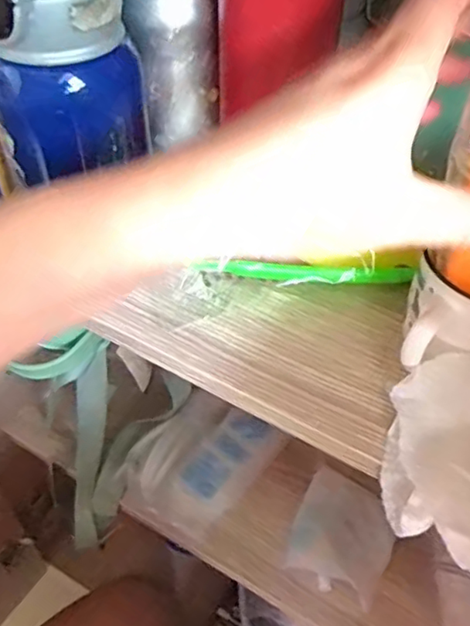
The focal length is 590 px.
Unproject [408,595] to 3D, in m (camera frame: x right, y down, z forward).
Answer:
(0.135, 0.219, 0.461)

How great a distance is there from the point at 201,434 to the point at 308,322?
0.238 metres

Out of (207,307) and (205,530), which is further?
(205,530)

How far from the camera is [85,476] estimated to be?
1.761ft

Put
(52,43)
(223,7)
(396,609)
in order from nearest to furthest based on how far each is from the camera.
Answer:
(52,43) → (223,7) → (396,609)

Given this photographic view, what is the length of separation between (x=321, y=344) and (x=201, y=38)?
18.1cm

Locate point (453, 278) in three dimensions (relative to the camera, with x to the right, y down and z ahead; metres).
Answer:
(0.100, -0.016, 0.265)

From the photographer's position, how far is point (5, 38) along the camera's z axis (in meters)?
0.257

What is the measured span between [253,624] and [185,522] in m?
0.099

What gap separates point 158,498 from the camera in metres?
0.511

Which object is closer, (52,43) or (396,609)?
(52,43)

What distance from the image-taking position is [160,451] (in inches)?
20.46

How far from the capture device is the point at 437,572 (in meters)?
0.453

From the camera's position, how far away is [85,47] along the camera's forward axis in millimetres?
272

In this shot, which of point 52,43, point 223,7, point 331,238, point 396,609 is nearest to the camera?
point 331,238

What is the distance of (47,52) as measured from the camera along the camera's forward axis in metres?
0.265

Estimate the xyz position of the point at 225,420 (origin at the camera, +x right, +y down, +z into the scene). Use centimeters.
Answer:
(-0.8, 9.9, 54.5)

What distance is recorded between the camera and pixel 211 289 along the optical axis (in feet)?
1.119

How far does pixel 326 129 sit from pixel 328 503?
1.303 feet

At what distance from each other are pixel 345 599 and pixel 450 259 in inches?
12.98

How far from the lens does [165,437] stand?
1.728 feet

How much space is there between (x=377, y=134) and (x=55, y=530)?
2.245 feet
